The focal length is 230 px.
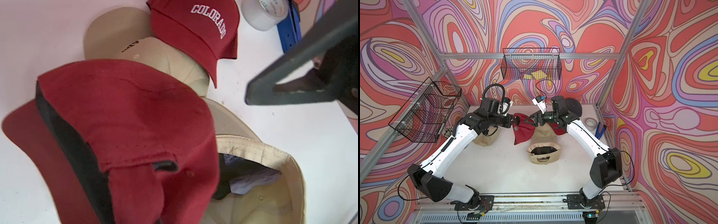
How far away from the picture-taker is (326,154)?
0.590m

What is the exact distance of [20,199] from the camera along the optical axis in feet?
0.970

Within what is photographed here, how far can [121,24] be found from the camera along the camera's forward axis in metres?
0.417

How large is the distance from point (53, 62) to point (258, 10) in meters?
0.470

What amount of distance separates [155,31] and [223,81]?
0.639 ft

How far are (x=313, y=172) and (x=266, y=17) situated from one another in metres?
0.335

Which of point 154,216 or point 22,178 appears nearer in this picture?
point 154,216

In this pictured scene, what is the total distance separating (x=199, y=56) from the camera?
0.382 m

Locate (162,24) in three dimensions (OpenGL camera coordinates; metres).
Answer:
(-0.030, 0.143, -0.398)

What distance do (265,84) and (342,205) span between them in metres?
0.544

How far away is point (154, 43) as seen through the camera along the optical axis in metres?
0.346

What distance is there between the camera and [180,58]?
0.351 metres

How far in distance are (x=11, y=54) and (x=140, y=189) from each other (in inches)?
14.55

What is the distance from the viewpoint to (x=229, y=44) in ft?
1.680

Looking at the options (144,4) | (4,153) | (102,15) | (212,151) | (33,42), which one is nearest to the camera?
(212,151)

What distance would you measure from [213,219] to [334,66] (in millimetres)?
307

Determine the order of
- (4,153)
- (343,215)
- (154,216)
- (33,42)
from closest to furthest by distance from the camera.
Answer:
(154,216) → (4,153) → (33,42) → (343,215)

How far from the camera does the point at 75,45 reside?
38.2 centimetres

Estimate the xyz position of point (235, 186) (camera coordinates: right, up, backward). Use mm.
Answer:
(86, -113, -411)

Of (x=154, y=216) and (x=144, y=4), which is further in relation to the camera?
(x=144, y=4)

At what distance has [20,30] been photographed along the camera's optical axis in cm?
34.3

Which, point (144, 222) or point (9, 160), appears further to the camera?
point (9, 160)

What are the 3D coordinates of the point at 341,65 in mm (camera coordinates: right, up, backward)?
(101, 29, -166)
